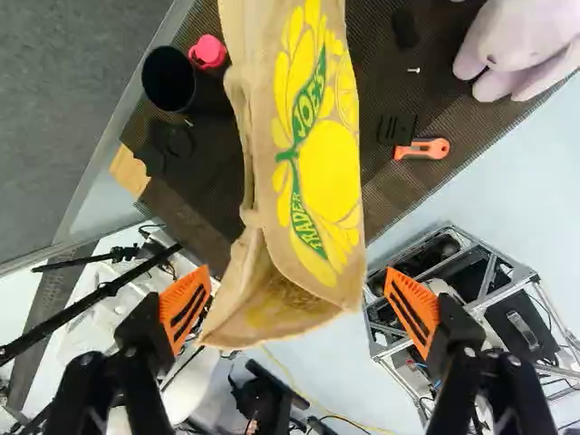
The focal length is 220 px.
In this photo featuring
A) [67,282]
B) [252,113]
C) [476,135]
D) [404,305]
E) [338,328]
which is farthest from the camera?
[67,282]

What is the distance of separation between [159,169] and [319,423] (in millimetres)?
2039

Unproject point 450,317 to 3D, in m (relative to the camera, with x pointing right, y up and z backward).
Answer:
(0.085, -0.051, -0.118)

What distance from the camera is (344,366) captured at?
143.3 cm

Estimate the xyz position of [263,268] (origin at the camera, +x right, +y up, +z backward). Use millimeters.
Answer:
(-40, -53, -267)

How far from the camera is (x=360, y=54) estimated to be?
1.324 feet

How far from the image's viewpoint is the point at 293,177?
0.945 ft

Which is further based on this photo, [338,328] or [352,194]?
[338,328]

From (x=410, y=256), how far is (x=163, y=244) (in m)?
1.04

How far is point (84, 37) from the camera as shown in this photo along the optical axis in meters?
0.34

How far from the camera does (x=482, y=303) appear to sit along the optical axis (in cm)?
60.5

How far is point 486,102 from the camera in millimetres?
396

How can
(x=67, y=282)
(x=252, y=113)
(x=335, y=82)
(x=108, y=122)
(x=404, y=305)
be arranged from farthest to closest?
(x=67, y=282) > (x=108, y=122) > (x=335, y=82) > (x=252, y=113) > (x=404, y=305)

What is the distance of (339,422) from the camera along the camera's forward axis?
1.60 meters

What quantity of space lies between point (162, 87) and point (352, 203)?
38.2 centimetres

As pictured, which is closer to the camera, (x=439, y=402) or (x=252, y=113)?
(x=439, y=402)

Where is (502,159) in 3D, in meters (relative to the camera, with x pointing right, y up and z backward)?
(0.918, 0.294, -0.943)

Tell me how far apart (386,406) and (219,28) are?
6.912ft

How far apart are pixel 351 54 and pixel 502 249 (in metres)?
1.22

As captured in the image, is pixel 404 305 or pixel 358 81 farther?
pixel 358 81

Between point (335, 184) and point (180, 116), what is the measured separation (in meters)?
0.38

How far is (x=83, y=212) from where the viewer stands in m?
0.66

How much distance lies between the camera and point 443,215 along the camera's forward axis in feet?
3.46
